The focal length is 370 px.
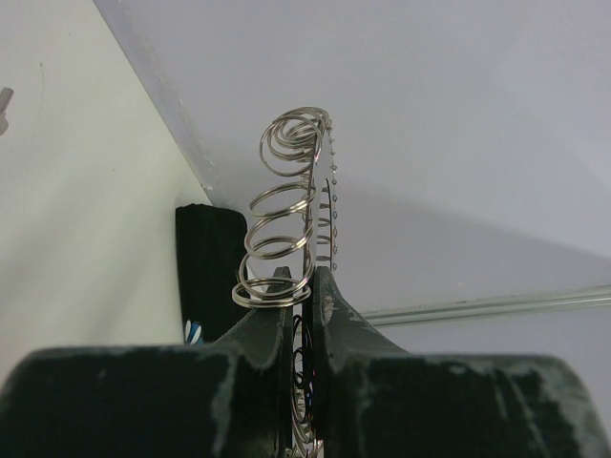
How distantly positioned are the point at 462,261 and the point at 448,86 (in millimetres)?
388

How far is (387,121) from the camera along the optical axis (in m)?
0.59

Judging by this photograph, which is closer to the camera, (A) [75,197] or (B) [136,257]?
(A) [75,197]

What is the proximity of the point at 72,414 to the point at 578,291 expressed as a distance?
1.01 m

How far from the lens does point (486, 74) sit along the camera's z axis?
0.53 metres

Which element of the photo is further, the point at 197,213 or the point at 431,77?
the point at 197,213

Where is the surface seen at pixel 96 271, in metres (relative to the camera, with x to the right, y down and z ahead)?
(-0.241, 0.048, 0.416)

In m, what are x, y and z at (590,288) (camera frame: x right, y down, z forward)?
(0.618, 0.133, 0.815)

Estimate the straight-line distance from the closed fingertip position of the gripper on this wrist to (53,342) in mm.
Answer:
331

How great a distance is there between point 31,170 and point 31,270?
0.10 metres

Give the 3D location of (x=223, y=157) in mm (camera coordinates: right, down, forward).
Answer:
(-154, -124, 655)

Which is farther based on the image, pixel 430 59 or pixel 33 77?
pixel 430 59

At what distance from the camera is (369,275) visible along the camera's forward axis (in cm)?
83.3

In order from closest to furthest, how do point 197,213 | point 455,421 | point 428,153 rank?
point 455,421 < point 197,213 < point 428,153

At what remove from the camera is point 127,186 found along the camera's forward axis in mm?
486

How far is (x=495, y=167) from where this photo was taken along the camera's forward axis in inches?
24.76

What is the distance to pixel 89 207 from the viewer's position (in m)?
0.42

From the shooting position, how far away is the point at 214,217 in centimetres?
62.7

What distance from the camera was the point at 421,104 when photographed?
1.856ft

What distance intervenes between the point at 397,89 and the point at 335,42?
0.374ft

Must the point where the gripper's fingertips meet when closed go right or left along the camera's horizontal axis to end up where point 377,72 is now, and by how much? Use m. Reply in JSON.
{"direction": "right", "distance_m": 0.098}

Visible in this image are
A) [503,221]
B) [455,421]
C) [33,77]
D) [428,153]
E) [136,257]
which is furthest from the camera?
[503,221]

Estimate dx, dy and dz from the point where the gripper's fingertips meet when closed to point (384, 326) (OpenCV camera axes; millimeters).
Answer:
(181, 222, 764)

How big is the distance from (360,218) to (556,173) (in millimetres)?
344

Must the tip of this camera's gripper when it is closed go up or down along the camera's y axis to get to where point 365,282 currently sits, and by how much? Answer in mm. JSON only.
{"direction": "down", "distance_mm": 105}

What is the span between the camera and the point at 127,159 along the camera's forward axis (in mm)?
495

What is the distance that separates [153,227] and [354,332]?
0.50 metres
